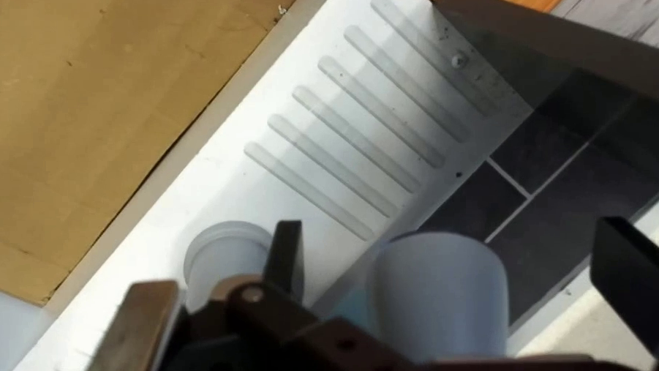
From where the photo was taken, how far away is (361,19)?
9.70 inches

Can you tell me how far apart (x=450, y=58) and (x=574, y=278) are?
0.390 ft

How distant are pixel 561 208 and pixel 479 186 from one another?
0.186ft

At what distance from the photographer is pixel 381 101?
0.861ft

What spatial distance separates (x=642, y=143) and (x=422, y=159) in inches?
5.27

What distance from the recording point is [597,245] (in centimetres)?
15.6

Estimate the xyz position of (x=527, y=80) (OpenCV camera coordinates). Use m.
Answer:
(0.079, -0.042, 0.208)

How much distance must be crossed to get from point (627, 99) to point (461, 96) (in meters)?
0.141

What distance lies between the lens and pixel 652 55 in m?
0.116

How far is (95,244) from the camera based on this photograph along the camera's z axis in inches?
15.11

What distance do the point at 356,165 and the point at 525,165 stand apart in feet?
0.272

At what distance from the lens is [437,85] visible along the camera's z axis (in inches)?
10.25

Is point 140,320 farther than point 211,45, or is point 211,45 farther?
point 211,45

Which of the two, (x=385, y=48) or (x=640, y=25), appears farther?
(x=385, y=48)

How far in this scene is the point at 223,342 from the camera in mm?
113

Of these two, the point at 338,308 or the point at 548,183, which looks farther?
the point at 338,308

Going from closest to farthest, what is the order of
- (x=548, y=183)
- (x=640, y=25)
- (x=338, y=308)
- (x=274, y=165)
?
(x=640, y=25) < (x=548, y=183) < (x=274, y=165) < (x=338, y=308)

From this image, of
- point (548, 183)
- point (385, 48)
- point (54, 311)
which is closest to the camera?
point (548, 183)

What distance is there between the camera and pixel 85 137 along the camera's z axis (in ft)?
1.169

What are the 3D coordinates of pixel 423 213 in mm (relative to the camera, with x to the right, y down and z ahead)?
(51, 15, 289)

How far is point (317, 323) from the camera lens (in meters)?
0.095

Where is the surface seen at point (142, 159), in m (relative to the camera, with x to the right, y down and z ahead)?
(-0.125, -0.018, 0.370)

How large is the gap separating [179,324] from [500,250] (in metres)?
0.161
